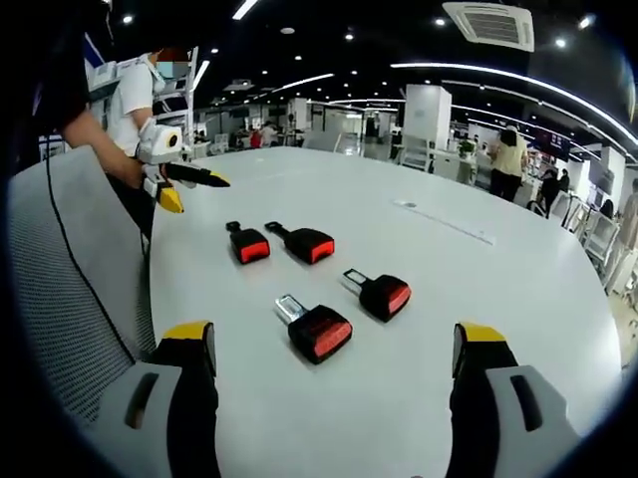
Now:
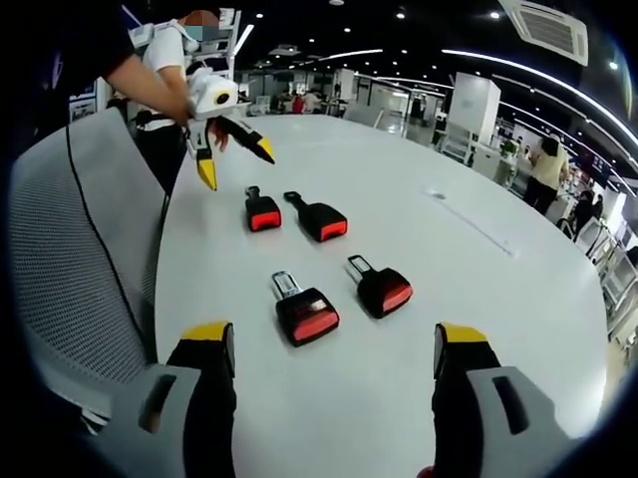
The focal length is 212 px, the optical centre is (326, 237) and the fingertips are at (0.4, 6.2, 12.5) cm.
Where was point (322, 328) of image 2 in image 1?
[339, 340]
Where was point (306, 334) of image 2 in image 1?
[325, 349]
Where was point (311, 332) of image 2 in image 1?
[329, 346]
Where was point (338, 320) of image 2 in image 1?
[351, 329]
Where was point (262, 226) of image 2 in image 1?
[252, 257]
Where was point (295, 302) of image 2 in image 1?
[306, 321]
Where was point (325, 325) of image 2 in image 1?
[341, 337]
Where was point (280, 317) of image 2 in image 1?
[294, 338]
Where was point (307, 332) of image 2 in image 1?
[326, 347]
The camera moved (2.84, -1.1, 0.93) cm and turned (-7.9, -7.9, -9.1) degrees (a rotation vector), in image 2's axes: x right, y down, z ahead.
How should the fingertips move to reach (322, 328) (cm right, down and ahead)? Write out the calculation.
In image 1: (339, 340)
Lens distortion: small
With the camera's turn undone = (339, 340) rotated by (7.9, 7.9, 9.1) degrees = (353, 310)
Parallax in x = 353 - 322 = 31 px
Pixels from centre = 353 - 326 = 27 px
Depth = (focal length * move right - pixels from centre * move ahead) / parallax = (212 * 2.84 - 27 * 0.93) / 31 = (602.08 - 25.11) / 31 = 576.97 / 31 = 18.6 cm
Right of the camera ≈ -0.3 cm
Down from the camera ≈ 8.5 cm
From the fingertips = (right, down, depth) - fingertips = (-0.3, 8.5, 18.6) - (0.4, 6.2, 12.5) = (-0.7, 2.3, 6.1) cm
Would closing now pinch that exact spot? no
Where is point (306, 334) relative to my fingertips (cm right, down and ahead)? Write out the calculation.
In image 1: (325, 349)
Lens distortion: small
With the camera's turn undone = (325, 349) rotated by (7.9, 7.9, 9.1) degrees = (339, 315)
Parallax in x = 339 - 306 = 33 px
Pixels from centre = 339 - 326 = 13 px
Depth = (focal length * move right - pixels from centre * move ahead) / parallax = (212 * 2.84 - 13 * 0.93) / 33 = (602.08 - 12.09) / 33 = 589.99 / 33 = 17.9 cm
Right of the camera ≈ -1.8 cm
Down from the camera ≈ 8.8 cm
From the fingertips = (right, down, depth) - fingertips = (-1.8, 8.8, 17.9) - (0.4, 6.2, 12.5) = (-2.2, 2.6, 5.4) cm
Would closing now pinch that exact spot? no
